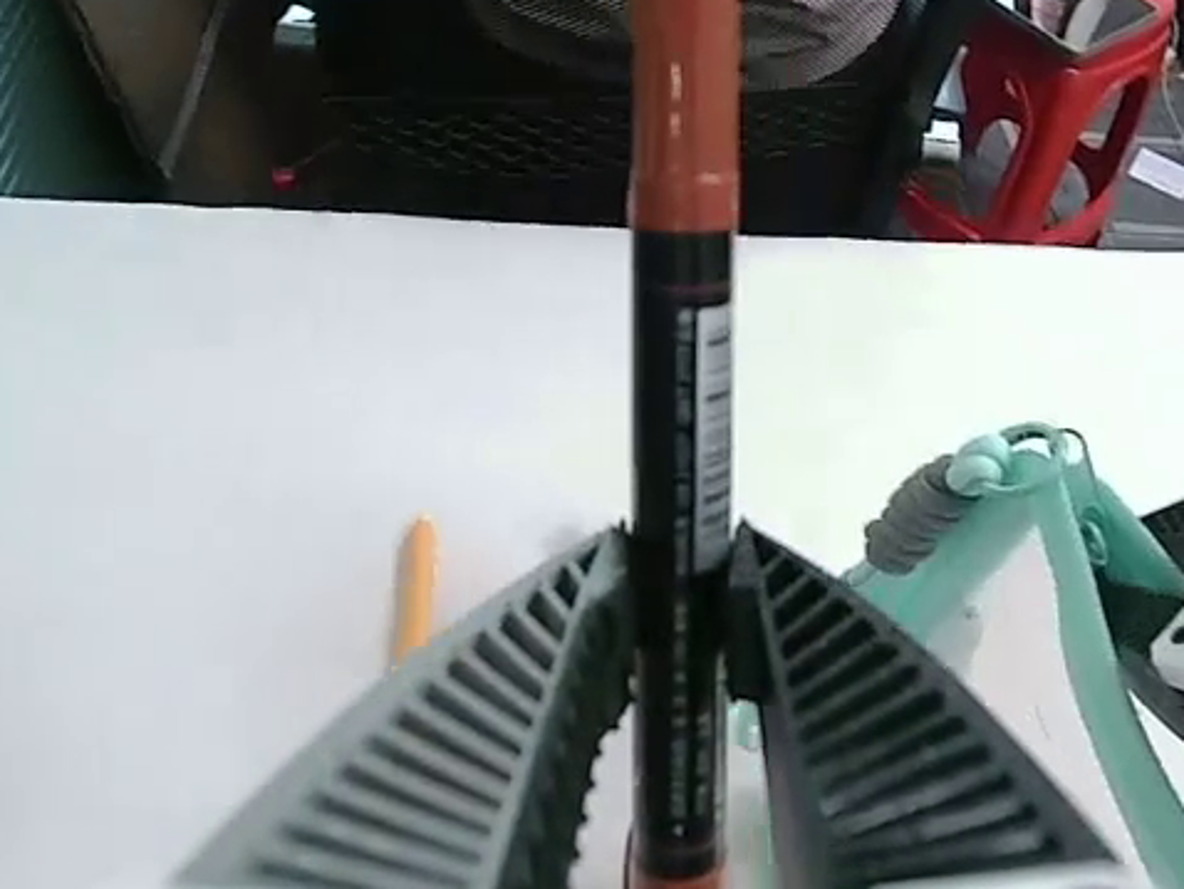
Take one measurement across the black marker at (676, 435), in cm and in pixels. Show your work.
Physical span ≈ 1.1 cm
Edges: (633, 435), (732, 436)
Span in pixels = √((732 - 633)² + (436 - 435)²) = 99 px
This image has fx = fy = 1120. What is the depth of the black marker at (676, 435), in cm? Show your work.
Depth = focal length · physical span / span in pixels = 1120 · 1.1 / 99 = 12.4 cm
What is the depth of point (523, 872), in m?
0.09
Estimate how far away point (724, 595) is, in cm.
12.6
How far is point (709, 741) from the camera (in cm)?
13.3
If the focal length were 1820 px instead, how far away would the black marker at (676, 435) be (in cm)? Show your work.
Depth = focal length · physical span / span in pixels = 1820 · 1.1 / 99 = 20.2 cm
